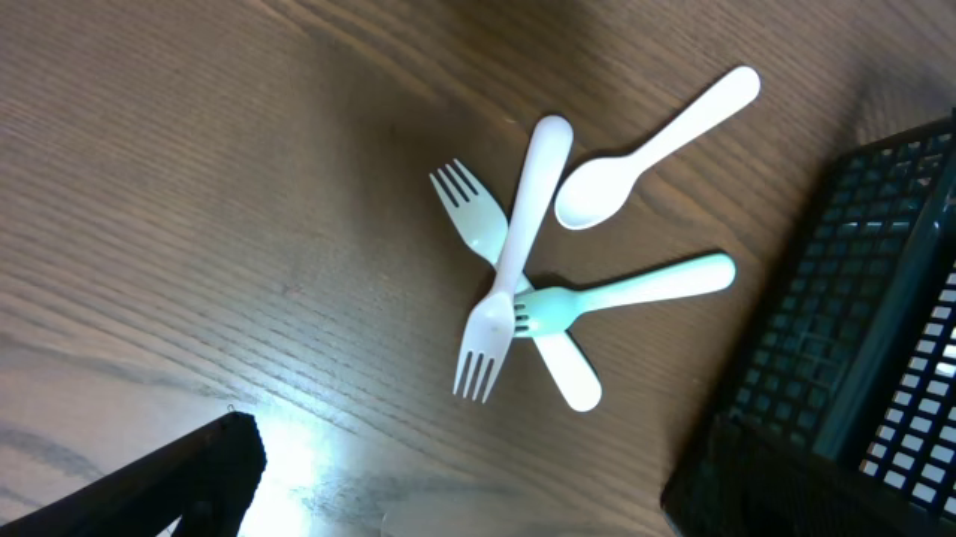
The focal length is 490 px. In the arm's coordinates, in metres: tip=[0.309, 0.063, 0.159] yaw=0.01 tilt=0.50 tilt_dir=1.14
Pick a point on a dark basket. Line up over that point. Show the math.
Dark basket: at (838, 381)
Where the gripper would land: (405, 328)
Gap right in the picture ≈ 0.197 m
Gap up in the picture ≈ -0.018 m
Picture right, in the arm's axes = (cos(yaw), sin(yaw)) = (cos(0.01), sin(0.01)) = (1.000, 0.010)
Picture up, in the arm's axes = (-sin(yaw), cos(yaw)) = (-0.010, 1.000)
Move = gap right · picture right + gap up · picture up = 0.197 · (1.000, 0.010) + (-0.018) · (-0.010, 1.000) = (0.197, -0.016) m
Target = tip + move = (0.309, 0.063) + (0.197, -0.016) = (0.506, 0.047) m
Distance to move = √(0.197² + (-0.016)²) = 0.198 m
Already lined up (within 0.02 m)? 0.198 ≥ 0.02, so no
